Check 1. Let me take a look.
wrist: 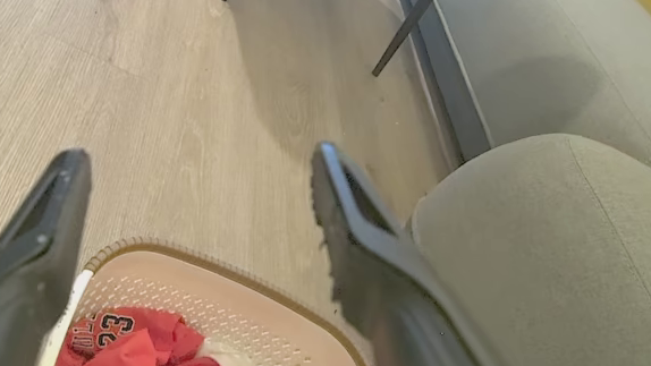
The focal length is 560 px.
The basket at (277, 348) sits 59.5 centimetres from the camera.
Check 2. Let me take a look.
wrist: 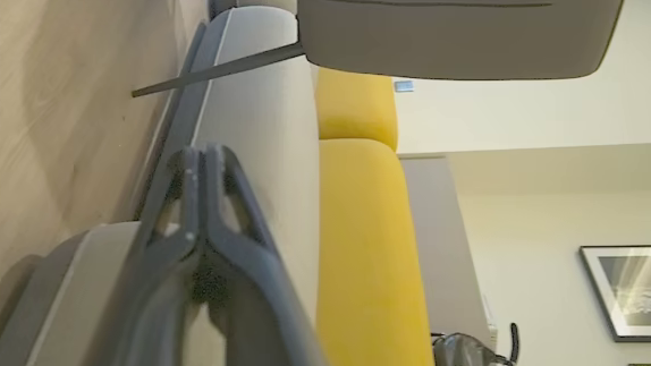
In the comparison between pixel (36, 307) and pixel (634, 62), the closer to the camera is pixel (36, 307).
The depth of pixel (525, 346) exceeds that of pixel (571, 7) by 164.0 centimetres.
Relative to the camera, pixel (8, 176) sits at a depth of 75.7 centimetres.
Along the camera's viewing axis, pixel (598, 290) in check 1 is 60.2 centimetres out.
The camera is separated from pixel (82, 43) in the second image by 97.9 centimetres.
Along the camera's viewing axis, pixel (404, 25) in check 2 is 105.4 centimetres out.
